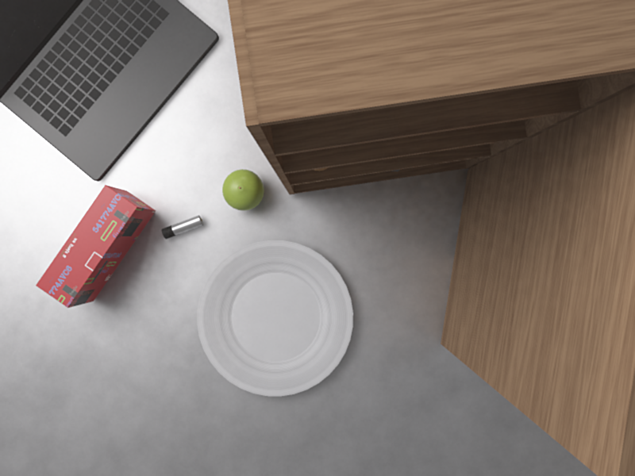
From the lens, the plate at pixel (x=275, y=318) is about 0.91 meters away.
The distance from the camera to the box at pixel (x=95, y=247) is 0.82 meters.
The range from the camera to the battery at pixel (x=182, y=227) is 0.90 meters.
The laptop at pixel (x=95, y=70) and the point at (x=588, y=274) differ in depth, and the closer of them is the point at (x=588, y=274).
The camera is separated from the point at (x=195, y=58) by 0.90 meters.
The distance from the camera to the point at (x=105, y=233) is 0.82 meters.
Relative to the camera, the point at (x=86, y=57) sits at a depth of 0.91 meters.
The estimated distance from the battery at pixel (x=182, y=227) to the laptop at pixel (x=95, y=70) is 0.29 meters.
